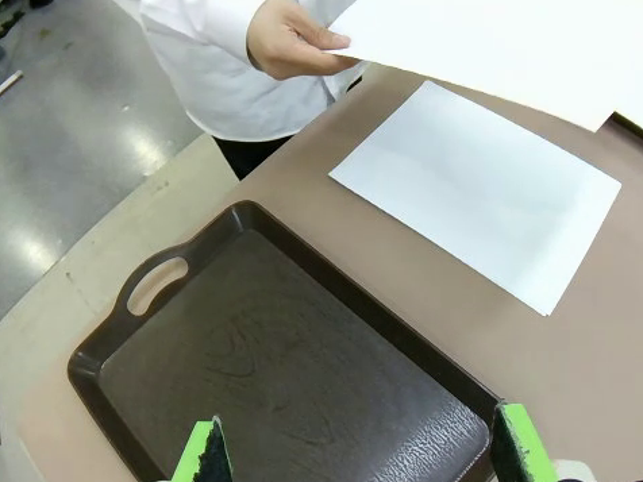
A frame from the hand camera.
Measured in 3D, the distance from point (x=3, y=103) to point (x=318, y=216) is two hundred forty-nine centimetres.
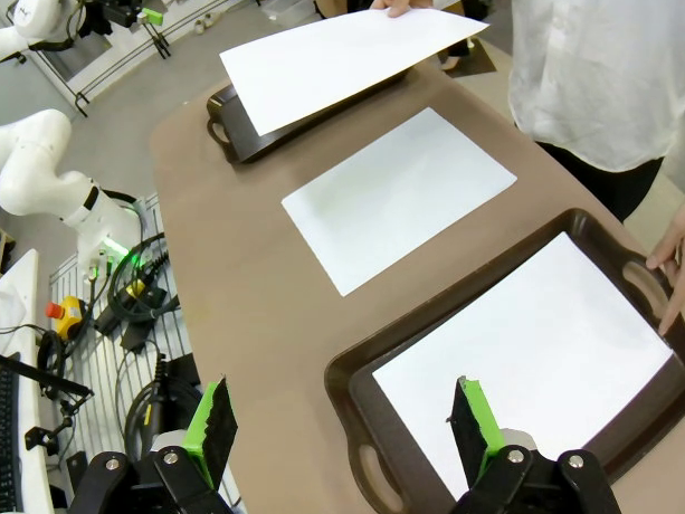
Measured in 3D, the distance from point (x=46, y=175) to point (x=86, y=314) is thirty-four centimetres.
